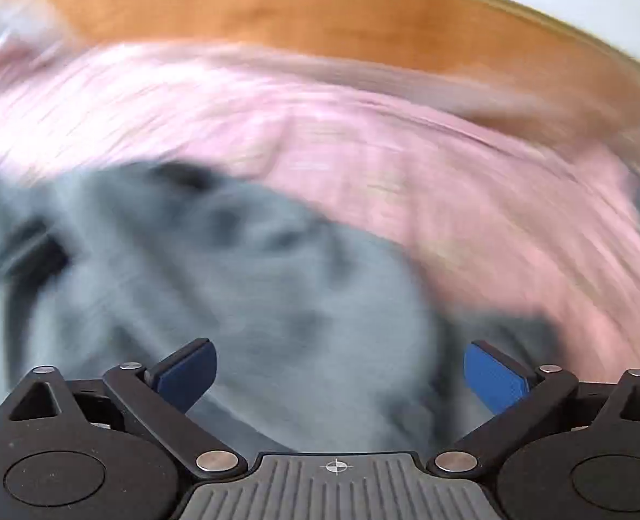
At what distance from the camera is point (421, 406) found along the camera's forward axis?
0.818 ft

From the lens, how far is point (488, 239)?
0.370m

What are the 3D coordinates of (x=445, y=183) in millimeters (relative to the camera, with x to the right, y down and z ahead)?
(138, -85, 426)

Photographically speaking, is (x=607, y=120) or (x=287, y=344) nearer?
(x=287, y=344)

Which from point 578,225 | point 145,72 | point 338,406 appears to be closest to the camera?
point 338,406

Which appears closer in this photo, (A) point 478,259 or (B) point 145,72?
(A) point 478,259

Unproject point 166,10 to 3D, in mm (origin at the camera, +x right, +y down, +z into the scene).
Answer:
(-268, -422, 558)

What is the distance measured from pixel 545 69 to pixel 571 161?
0.150m

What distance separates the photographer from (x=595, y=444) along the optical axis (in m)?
0.053

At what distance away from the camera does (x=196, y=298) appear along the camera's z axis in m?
0.285

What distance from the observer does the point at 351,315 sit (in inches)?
11.53

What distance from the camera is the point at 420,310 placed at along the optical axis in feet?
0.984

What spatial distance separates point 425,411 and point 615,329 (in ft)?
0.720

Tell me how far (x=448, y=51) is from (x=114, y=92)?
487 mm

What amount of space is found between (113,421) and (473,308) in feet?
0.947

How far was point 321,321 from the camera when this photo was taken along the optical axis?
28.8 cm

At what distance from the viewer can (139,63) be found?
557 mm
